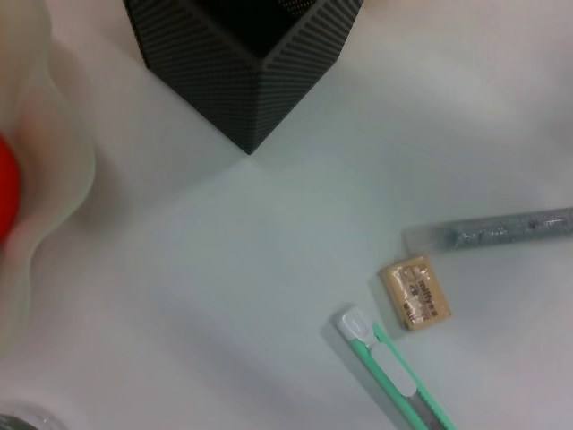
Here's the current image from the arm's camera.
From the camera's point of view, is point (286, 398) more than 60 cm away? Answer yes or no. No
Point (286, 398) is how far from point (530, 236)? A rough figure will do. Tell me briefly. That's roughly 14 cm.
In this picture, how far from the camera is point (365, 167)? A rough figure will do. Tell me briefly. I'd say 28 cm.
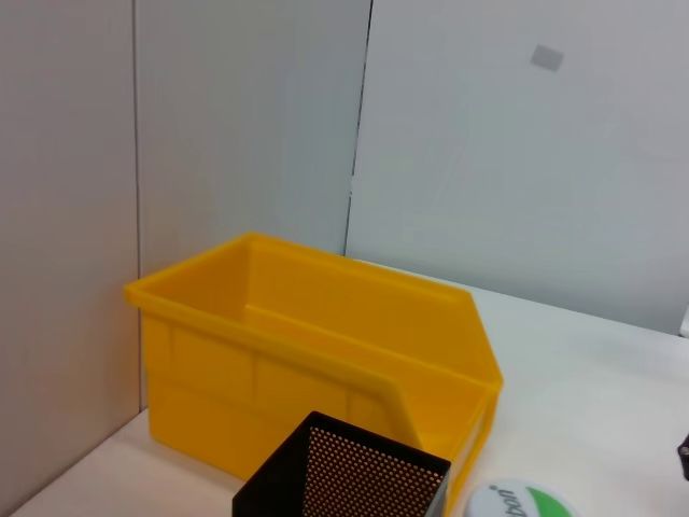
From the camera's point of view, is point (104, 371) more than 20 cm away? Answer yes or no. Yes
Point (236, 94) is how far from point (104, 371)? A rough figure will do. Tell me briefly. That's roughly 23 cm.
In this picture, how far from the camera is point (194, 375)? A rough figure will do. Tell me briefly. I'd say 41 cm.
